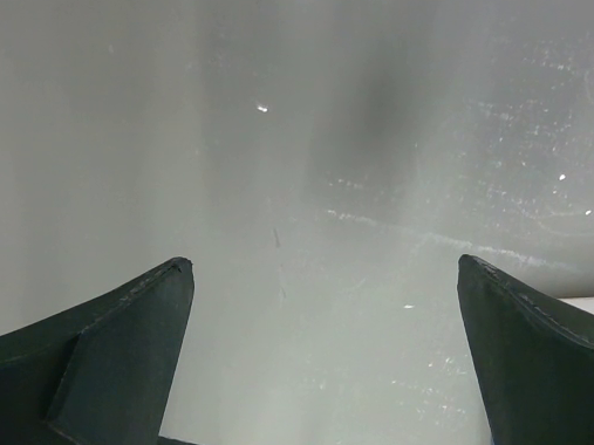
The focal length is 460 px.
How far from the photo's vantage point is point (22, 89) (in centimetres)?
21.0

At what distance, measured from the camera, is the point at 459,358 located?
23.8 centimetres

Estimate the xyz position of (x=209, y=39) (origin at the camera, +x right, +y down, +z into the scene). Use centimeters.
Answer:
(-3.6, -7.5, 18.5)

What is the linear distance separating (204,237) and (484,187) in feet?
0.439

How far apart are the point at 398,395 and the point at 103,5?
0.240 m

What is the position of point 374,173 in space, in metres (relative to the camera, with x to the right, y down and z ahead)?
(0.034, -0.021, 0.200)

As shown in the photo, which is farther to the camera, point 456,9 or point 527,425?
point 456,9

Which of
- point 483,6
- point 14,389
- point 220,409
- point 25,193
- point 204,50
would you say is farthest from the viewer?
point 220,409

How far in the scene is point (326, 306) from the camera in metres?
0.237

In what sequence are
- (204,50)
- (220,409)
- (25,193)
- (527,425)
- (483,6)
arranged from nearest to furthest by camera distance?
(527,425), (483,6), (204,50), (25,193), (220,409)

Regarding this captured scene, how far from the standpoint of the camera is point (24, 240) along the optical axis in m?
0.250

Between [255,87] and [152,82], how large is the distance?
0.149 ft

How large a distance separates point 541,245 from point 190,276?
0.154m

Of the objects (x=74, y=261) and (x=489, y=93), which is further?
(x=74, y=261)

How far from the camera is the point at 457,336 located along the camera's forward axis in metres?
0.232

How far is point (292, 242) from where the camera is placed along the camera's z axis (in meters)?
0.223

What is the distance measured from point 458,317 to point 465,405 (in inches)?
2.41

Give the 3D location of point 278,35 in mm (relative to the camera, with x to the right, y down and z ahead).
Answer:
(-7, -74, 180)

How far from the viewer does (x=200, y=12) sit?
0.181 meters

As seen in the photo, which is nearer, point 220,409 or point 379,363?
point 379,363

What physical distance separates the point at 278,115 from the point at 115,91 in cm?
7.3

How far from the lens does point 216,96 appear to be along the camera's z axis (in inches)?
7.71

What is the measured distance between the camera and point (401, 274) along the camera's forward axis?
22.1cm
